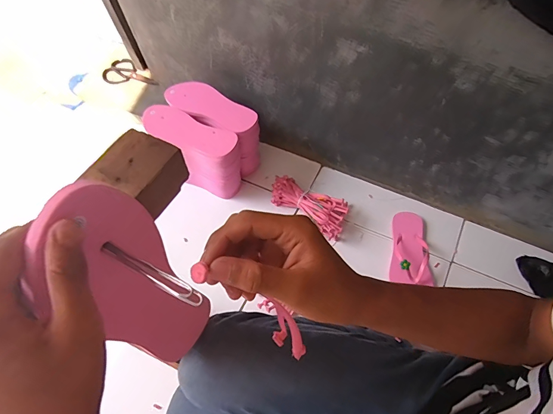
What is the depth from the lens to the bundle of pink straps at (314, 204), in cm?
90.4
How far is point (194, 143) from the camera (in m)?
0.852
